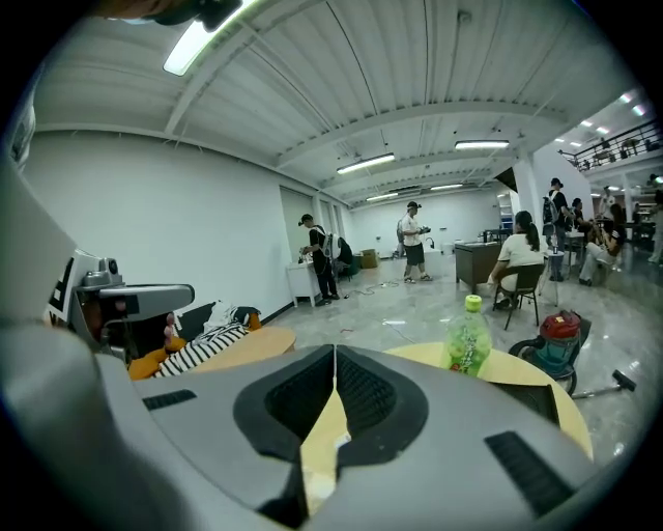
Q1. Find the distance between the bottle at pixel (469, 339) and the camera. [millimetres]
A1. 215 millimetres

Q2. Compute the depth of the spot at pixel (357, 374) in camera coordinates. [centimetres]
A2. 8.4 centimetres

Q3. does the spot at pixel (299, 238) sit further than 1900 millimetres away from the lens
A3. Yes

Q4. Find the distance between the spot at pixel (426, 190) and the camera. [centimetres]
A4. 454.6 centimetres

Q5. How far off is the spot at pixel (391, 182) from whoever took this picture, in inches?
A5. 181.2 inches

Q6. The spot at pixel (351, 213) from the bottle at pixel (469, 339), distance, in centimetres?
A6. 558.6 centimetres

